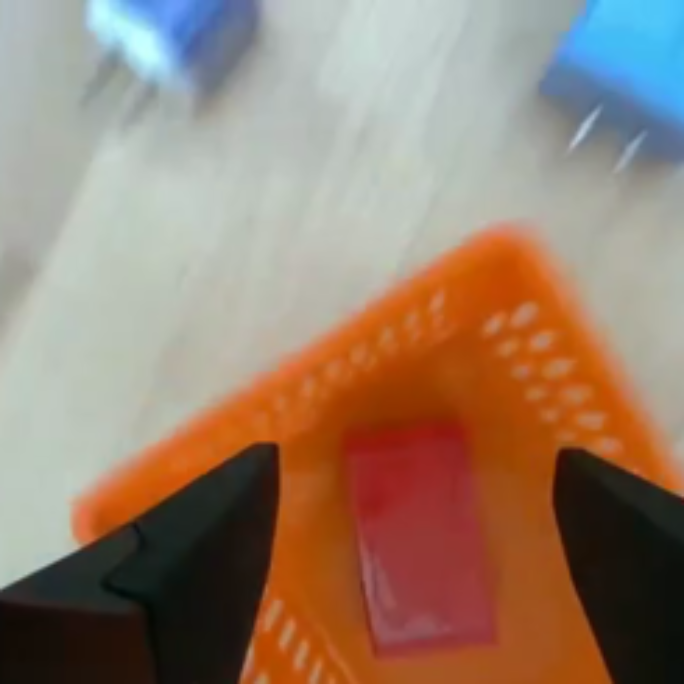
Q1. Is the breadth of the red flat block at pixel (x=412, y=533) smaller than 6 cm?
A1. Yes.

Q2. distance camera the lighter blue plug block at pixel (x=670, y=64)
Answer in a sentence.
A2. The camera is 15.1 cm from the lighter blue plug block at pixel (x=670, y=64).

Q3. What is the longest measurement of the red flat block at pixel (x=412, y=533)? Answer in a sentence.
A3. That's around 5.7 cm.

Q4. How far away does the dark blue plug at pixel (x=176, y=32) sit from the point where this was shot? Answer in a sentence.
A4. The camera is 15.5 cm from the dark blue plug at pixel (x=176, y=32).

